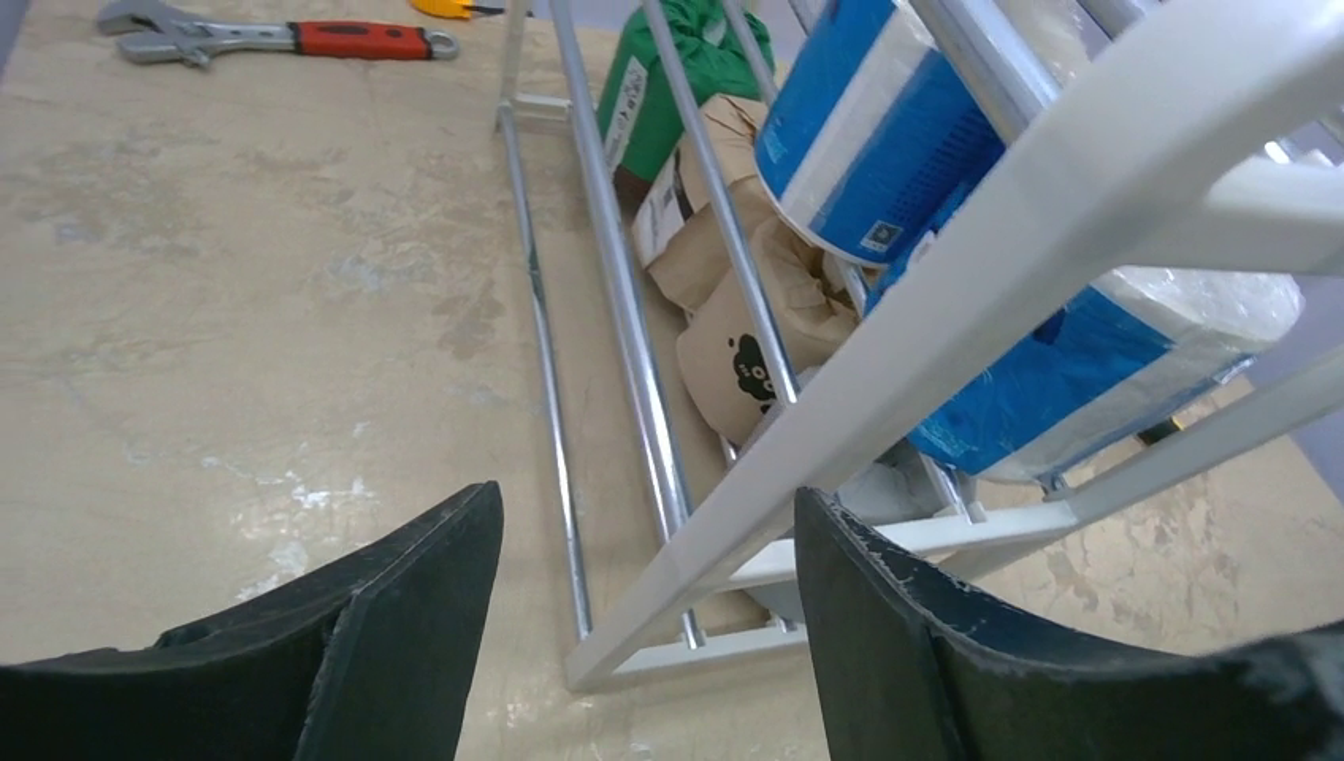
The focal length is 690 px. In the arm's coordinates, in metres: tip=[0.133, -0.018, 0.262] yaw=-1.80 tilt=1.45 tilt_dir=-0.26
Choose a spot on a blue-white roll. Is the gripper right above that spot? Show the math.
Blue-white roll: at (875, 138)
Going straight down, the gripper lands at: (512, 705)
Gap right in the picture ≈ 0.091 m
Gap up in the picture ≈ 0.174 m
Picture right, in the arm's axes = (cos(yaw), sin(yaw)) = (cos(-1.80), sin(-1.80)) = (-0.227, -0.974)
Picture up, in the arm's axes = (-sin(yaw), cos(yaw)) = (0.974, -0.227)
Move = gap right · picture right + gap up · picture up = 0.091 · (-0.227, -0.974) + 0.174 · (0.974, -0.227) = (0.149, -0.128) m
Goal = tip + move = (0.133, -0.018) + (0.149, -0.128) = (0.282, -0.146) m
Distance to move = √(0.149² + (-0.128)²) = 0.196 m
Lined up (within 0.02 m)? 0.196 ≥ 0.02, so no
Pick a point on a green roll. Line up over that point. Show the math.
Green roll: at (636, 110)
Going straight down, the gripper lands at: (512, 705)
Gap right in the picture ≈ 0.022 m
Gap up in the picture ≈ 0.374 m
Picture right, in the arm's axes = (cos(yaw), sin(yaw)) = (cos(-1.80), sin(-1.80)) = (-0.227, -0.974)
Picture up, in the arm's axes = (-sin(yaw), cos(yaw)) = (0.974, -0.227)
Move = gap right · picture right + gap up · picture up = 0.022 · (-0.227, -0.974) + 0.374 · (0.974, -0.227) = (0.359, -0.106) m
Goal = tip + move = (0.133, -0.018) + (0.359, -0.106) = (0.492, -0.124) m
Distance to move = √(0.359² + (-0.106)²) = 0.374 m
Lined up already (within 0.02 m)? 0.374 ≥ 0.02, so no
